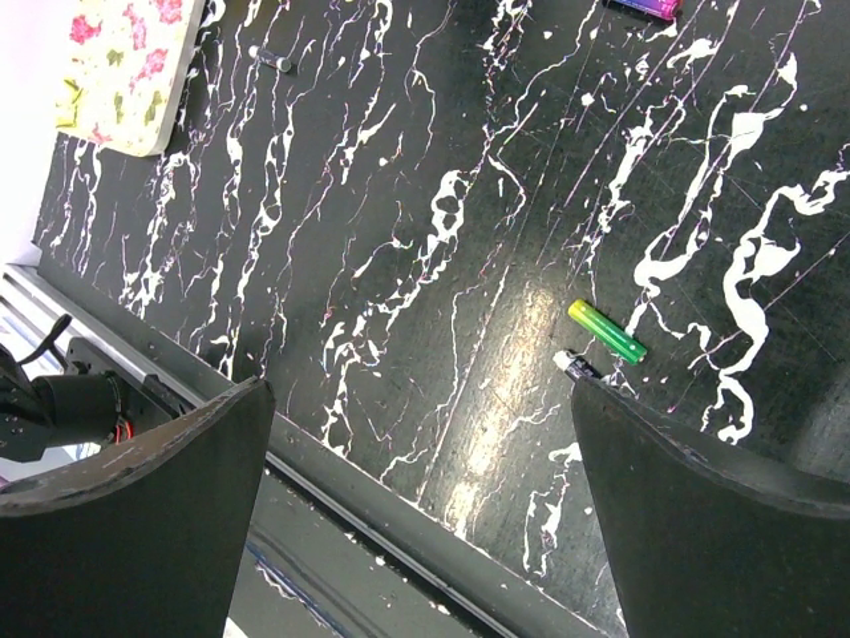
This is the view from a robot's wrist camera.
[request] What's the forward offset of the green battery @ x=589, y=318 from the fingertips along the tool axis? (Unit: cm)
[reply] Along where the gripper points, the separation between its tips and the green battery @ x=589, y=318 is 9.1 cm.
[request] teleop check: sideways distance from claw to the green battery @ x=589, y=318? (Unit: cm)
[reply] The TCP must translate sideways to align with the green battery @ x=589, y=318, by 8.3 cm right.
